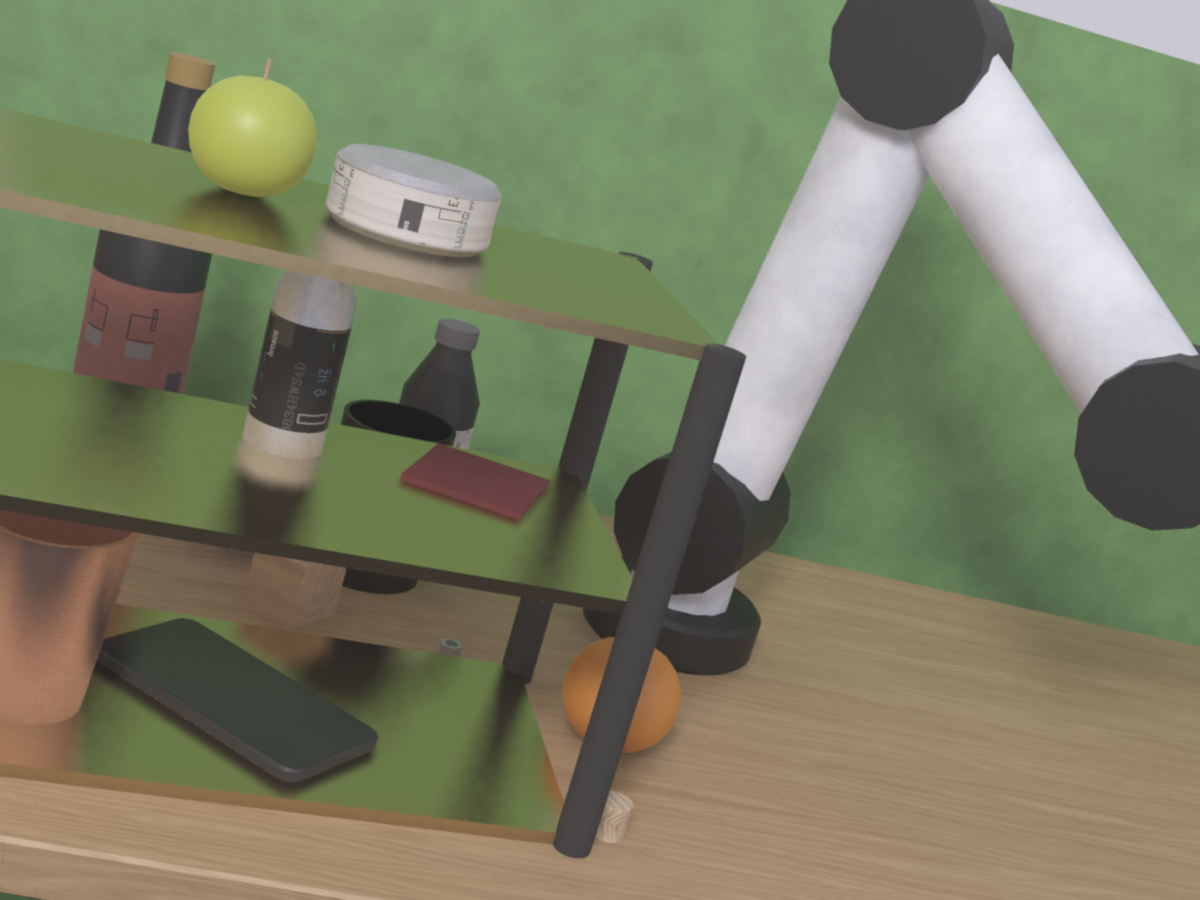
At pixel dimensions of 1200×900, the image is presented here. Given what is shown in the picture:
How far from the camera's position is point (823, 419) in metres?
1.473

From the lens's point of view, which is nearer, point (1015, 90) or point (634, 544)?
point (1015, 90)

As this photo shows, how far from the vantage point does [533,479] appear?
923 mm

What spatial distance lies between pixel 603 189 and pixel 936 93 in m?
0.469

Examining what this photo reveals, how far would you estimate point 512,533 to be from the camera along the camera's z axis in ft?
2.764

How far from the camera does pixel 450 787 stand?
2.788 feet

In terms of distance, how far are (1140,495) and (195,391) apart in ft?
2.734

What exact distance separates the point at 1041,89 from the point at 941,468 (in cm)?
35.6

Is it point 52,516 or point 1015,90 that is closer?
point 52,516

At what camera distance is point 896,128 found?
96.8cm

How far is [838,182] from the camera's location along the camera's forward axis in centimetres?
100.3

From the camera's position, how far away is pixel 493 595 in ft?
3.696

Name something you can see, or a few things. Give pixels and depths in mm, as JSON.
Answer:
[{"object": "cup", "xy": [54, 611], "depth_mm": 770}, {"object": "nut", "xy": [450, 647], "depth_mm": 1012}]

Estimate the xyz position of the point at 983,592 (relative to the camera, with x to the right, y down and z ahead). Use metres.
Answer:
(0.373, 0.139, 1.552)

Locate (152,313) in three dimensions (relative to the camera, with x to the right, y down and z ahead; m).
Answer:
(-0.301, -0.092, 1.071)

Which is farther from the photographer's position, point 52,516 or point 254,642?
point 254,642

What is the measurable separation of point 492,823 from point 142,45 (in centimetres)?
77.1

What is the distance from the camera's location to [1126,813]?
1.074m
